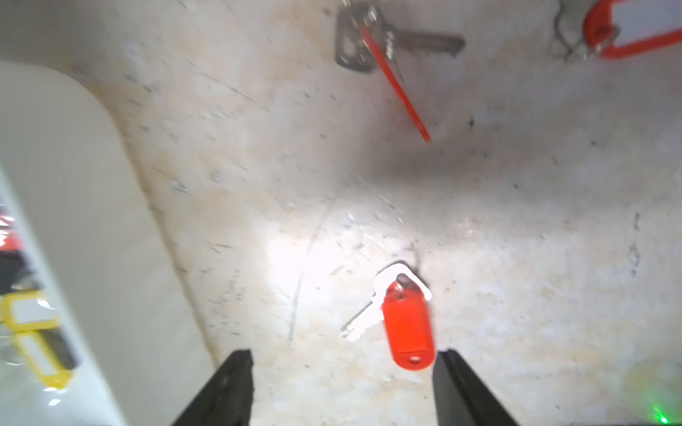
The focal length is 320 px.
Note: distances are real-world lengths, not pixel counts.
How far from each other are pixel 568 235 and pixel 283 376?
16.1cm

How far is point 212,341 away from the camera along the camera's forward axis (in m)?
0.193

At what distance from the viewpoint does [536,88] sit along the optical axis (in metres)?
0.124

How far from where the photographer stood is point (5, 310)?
0.666ft

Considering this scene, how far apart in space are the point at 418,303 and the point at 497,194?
60 millimetres

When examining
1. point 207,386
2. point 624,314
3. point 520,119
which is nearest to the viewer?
point 207,386

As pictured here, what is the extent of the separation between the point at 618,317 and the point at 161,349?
0.207 m

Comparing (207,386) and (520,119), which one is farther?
(520,119)

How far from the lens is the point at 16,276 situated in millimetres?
192

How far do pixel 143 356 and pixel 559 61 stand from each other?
0.202m

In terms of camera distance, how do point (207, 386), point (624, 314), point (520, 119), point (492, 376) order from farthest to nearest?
1. point (492, 376)
2. point (624, 314)
3. point (520, 119)
4. point (207, 386)

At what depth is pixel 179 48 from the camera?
139 mm

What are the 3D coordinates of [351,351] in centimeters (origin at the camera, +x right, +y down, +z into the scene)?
(0.6, 6.9, 17.9)

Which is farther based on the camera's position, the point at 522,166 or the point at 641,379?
the point at 641,379

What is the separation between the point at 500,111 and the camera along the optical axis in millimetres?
129

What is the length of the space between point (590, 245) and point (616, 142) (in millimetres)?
41

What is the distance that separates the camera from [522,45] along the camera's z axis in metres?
0.120

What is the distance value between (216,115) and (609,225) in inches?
6.96

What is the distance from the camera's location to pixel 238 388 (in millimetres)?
93

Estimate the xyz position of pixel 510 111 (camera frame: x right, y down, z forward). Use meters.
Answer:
(0.068, -0.038, 0.129)

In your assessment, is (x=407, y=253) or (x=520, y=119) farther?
(x=407, y=253)

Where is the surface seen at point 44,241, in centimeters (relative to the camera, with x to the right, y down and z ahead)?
(-10.0, 0.9, 10.6)

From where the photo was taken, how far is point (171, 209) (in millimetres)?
168
